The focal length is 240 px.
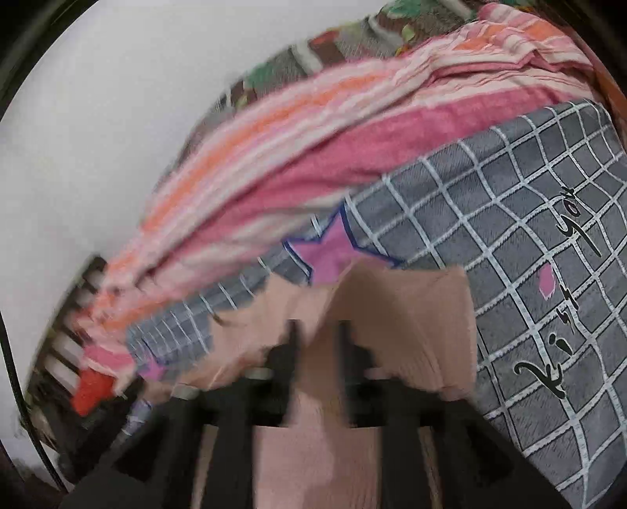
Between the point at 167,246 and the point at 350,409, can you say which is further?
the point at 167,246

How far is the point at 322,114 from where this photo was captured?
0.216 m

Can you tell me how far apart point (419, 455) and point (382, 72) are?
0.333 metres

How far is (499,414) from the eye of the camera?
9.8cm

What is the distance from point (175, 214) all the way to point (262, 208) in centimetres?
14.8

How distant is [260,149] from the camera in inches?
9.45

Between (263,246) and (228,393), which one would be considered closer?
(228,393)

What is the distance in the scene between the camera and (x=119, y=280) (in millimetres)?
408

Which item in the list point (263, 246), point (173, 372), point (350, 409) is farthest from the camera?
point (173, 372)

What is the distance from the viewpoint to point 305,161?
234 millimetres

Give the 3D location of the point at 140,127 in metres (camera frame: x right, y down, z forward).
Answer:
(-0.440, -0.346, 0.399)

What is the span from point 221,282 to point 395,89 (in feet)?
1.050

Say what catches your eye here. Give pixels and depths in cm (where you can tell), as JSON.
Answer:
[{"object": "grey checked blanket", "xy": [509, 219], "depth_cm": 15.7}, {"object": "magenta star", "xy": [333, 254], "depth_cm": 24.5}, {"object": "pink knit garment", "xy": [391, 313]}]

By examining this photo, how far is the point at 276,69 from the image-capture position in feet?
0.937

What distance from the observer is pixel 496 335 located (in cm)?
13.1

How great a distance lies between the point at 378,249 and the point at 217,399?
0.193 m

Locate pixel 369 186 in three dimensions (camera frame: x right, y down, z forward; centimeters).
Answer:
(4.9, -7.7, 22.0)

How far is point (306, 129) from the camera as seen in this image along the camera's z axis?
22.1cm
